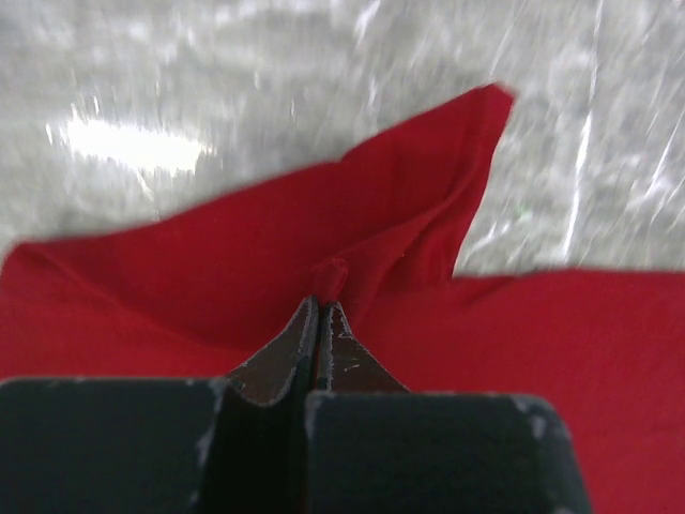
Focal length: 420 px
**is the surface at (632, 347) more distant from the lens than the surface at (636, 23)
Answer yes or no.**
yes

**5 inches: is the surface at (288, 366) farther than that from the camera? Answer yes or no.**
no

**Could you estimate how far the surface at (185, 224) is from the camera? Use a full sentence.**
The depth of the surface at (185, 224) is 7.6 inches.

**Give an estimate of the distance between the surface at (613, 34) and the surface at (288, 366). Use a full sentence.**
Measured in 3D, the distance from the surface at (613, 34) to the surface at (288, 366) is 10.3 inches.

**The surface at (254, 57) or the surface at (613, 34): which one is nearer the camera? Use a full sentence.**
From the camera's viewpoint, the closer of the surface at (254, 57) and the surface at (613, 34) is the surface at (254, 57).

**How far into the scene is the surface at (650, 25), counting from the camera? Use a full sentence.**
From where the picture was taken, the surface at (650, 25) is about 9.2 inches away.

